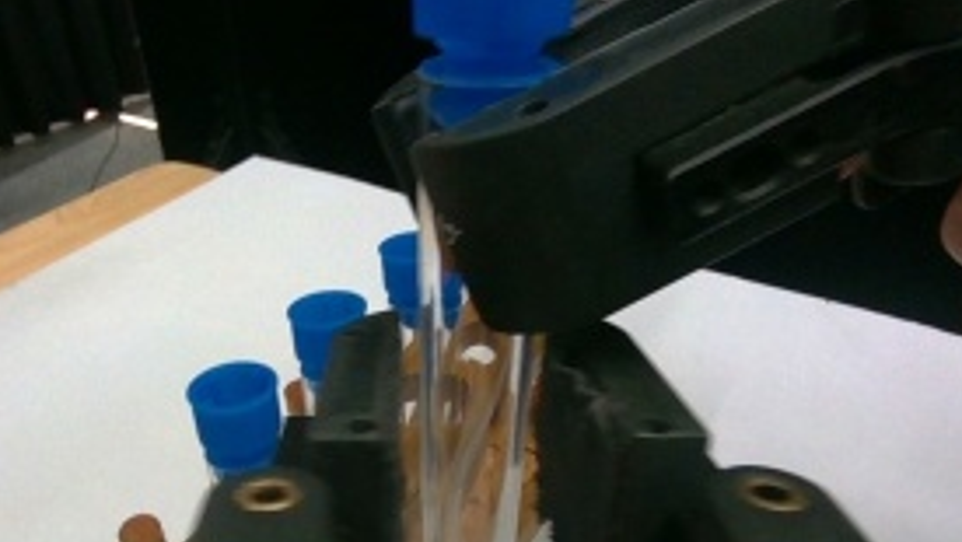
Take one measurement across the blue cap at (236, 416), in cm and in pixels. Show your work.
Physical span ≈ 1.4 cm
Edges: (196, 421), (276, 412)
Span in pixels = √((276 - 196)² + (421 - 412)²) = 81 px
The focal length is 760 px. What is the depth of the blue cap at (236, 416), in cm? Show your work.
Distance = focal length · physical span / span in pixels = 760 · 1.4 / 81 = 13.1 cm
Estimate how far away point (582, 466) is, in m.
0.081
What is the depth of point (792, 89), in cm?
7.7
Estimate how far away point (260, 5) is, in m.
1.262
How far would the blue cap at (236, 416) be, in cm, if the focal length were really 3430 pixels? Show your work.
Distance = focal length · physical span / span in pixels = 3430 · 1.4 / 81 = 59.3 cm
